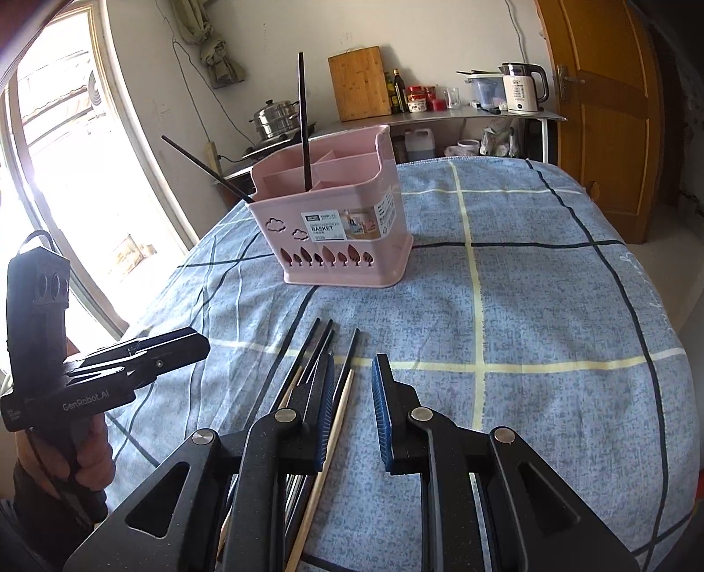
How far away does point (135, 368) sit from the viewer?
0.12m

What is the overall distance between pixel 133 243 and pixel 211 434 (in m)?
4.36

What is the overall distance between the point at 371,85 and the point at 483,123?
65.2 centimetres

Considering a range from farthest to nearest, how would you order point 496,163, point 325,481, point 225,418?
point 496,163
point 225,418
point 325,481

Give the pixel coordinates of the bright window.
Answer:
[53,176]

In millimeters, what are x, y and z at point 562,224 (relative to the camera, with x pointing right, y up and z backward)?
(266, 90, -254)

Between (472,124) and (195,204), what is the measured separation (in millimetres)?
1610

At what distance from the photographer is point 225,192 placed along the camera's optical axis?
1.43m

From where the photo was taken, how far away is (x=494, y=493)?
0.05 m

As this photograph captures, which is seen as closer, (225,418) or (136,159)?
(225,418)

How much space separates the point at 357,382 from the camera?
0.20m

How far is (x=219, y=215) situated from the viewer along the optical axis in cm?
142.4

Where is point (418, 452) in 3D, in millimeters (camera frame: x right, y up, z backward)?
(19, -45, -66)

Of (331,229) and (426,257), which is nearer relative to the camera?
(331,229)

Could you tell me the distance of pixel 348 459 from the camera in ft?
0.51

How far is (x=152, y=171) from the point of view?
102.1 centimetres

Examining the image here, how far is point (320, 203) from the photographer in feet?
0.74

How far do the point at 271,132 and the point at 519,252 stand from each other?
1405 mm
